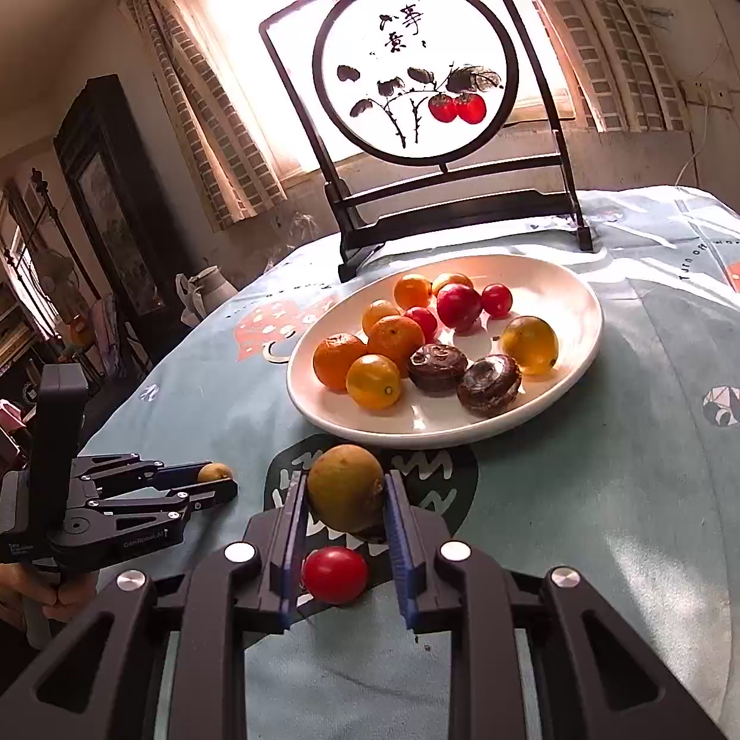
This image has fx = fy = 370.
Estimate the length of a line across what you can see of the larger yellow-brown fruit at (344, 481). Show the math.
Actual span ≈ 3.0 cm
Edge pixels: (344, 531), (345, 444)
Span in pixels = √((345 − 344)² + (531 − 444)²) = 87 px
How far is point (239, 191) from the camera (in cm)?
111.9
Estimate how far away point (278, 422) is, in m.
0.308
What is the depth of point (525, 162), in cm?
37.4
